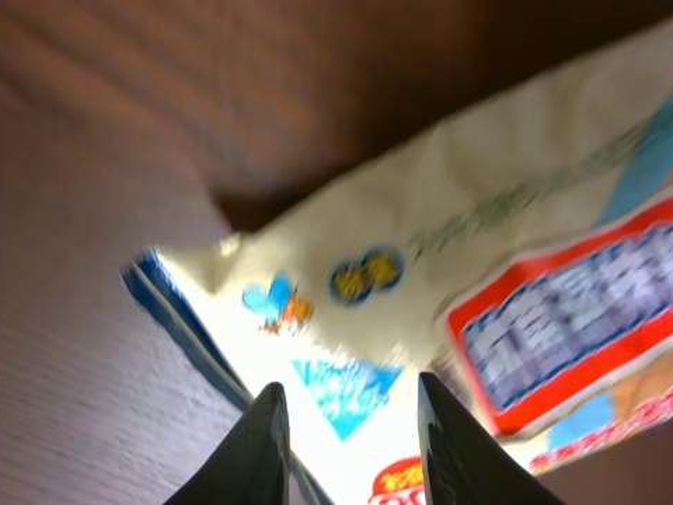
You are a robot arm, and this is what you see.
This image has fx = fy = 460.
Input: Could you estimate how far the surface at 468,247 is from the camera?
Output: 0.136 m
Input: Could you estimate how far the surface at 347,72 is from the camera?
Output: 0.154 m
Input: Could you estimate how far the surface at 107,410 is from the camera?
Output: 0.175 m
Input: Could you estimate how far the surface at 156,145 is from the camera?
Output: 0.156 m
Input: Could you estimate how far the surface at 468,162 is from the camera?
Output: 0.135 m
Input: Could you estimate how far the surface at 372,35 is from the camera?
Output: 0.152 m
